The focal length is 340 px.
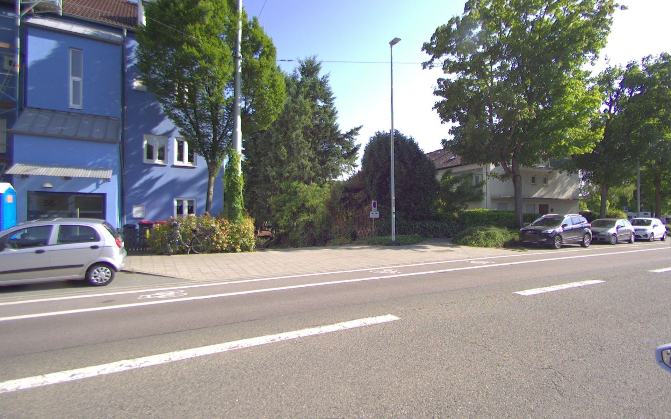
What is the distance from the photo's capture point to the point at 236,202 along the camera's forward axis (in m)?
13.7

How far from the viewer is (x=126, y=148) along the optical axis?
15017 millimetres

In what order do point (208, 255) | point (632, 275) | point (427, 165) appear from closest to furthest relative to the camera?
1. point (632, 275)
2. point (208, 255)
3. point (427, 165)

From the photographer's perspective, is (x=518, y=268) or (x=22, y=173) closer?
(x=518, y=268)

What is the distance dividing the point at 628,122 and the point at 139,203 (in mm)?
32170

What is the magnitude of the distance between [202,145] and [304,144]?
16205mm

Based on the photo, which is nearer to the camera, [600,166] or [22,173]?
[22,173]

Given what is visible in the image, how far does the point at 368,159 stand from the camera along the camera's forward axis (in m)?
20.7

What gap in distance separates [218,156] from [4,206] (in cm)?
689

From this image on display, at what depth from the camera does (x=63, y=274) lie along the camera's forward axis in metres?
7.77

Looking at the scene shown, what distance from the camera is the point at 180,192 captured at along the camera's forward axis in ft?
52.7

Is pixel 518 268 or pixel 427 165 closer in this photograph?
pixel 518 268

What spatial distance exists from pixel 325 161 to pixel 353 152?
5345 millimetres

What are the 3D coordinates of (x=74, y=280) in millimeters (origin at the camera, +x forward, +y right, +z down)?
(8204, -6285, 1559)

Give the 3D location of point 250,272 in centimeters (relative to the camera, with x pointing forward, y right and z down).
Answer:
(968, -248, 163)

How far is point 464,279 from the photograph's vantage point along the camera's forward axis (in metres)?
7.48

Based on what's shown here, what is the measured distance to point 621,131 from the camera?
2510 cm

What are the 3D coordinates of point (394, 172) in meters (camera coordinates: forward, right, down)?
(19.66, 3.22, -2.16)

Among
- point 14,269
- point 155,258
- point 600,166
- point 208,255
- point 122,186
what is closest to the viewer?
point 14,269

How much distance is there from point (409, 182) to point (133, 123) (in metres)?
14.3

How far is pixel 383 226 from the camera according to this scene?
19862mm

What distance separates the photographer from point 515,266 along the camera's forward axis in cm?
979

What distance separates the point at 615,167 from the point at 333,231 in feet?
65.8
